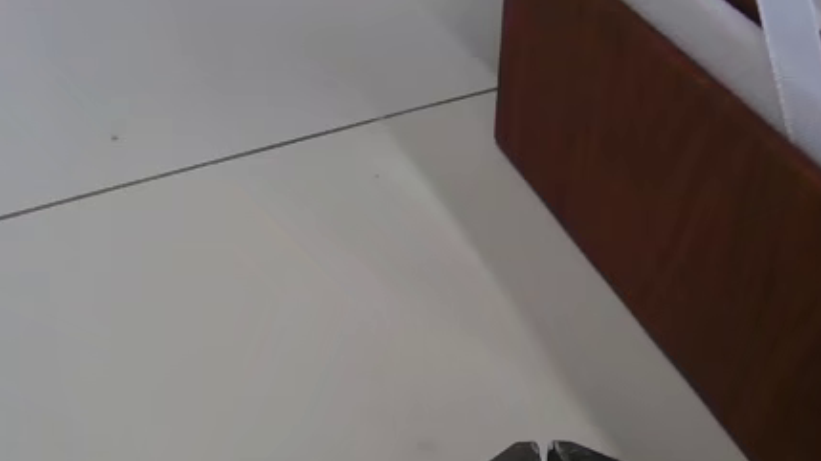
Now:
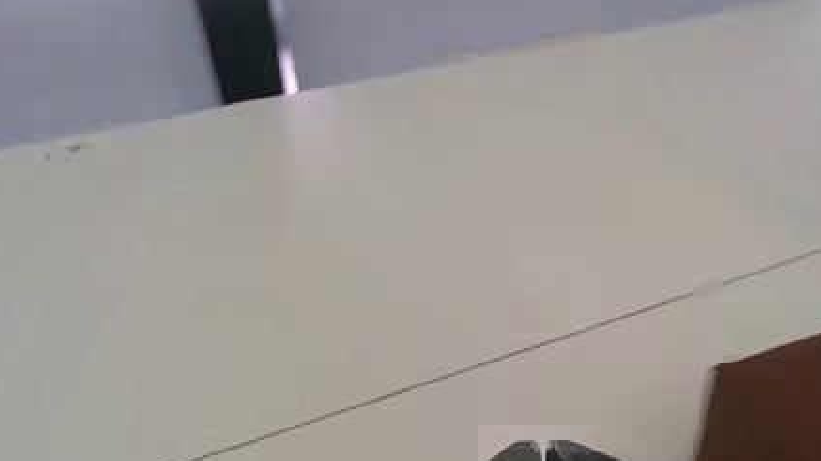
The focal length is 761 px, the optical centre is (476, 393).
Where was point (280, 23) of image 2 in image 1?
out of view
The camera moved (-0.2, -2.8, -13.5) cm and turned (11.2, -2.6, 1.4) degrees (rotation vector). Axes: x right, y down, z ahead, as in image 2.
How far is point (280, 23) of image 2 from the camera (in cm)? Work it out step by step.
Match in image 1: out of view, so can't triangulate
Depth ≈ 82.9 cm
